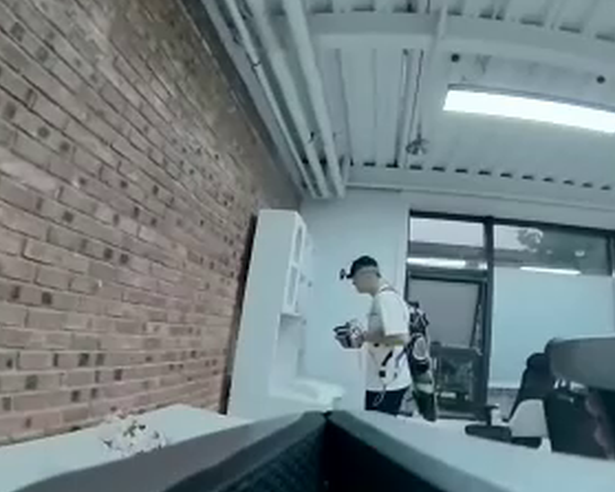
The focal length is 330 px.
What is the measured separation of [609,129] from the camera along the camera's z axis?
4.948 ft

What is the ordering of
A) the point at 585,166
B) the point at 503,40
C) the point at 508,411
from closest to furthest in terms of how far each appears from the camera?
the point at 503,40, the point at 585,166, the point at 508,411

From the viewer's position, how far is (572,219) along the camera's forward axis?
2.96 meters

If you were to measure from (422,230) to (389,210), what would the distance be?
1.543 feet

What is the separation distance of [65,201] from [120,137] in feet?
0.98

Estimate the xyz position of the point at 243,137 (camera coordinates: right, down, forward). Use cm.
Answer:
(-38.8, -65.4, 193.8)

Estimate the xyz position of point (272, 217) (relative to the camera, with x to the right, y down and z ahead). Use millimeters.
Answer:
(-224, -182, 2101)

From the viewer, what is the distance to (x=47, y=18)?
62.8 centimetres

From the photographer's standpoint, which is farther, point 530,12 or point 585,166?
point 585,166

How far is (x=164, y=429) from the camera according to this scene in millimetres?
1066

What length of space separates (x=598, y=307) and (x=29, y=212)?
14.237 feet

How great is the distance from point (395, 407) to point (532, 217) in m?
2.51

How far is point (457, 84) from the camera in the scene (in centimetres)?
158.7

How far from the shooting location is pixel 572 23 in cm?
130.4

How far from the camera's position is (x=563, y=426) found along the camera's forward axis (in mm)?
1041

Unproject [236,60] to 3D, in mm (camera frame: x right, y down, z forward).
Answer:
(-397, -1036, 1697)

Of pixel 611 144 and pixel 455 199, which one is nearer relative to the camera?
pixel 611 144

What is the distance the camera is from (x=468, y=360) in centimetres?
300.2

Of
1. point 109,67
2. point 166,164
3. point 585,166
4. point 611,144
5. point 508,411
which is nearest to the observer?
point 109,67

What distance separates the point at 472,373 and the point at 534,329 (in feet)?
2.52

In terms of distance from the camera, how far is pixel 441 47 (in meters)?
1.50

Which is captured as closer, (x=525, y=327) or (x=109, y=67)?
(x=109, y=67)

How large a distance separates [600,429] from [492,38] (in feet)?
6.14
